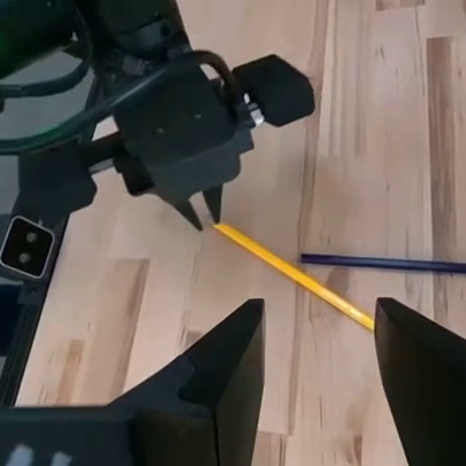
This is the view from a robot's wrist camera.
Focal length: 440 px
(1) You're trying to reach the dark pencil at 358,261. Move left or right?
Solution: Right.
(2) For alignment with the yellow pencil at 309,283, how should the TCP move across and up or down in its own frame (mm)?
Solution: Right: 8 mm / down: 83 mm.
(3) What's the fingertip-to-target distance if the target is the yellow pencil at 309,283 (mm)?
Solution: 206 mm.
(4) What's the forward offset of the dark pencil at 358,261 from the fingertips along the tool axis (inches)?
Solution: 7.6 in.
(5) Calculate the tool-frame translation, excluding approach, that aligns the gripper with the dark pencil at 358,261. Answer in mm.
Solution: Right: 43 mm / down: 68 mm.
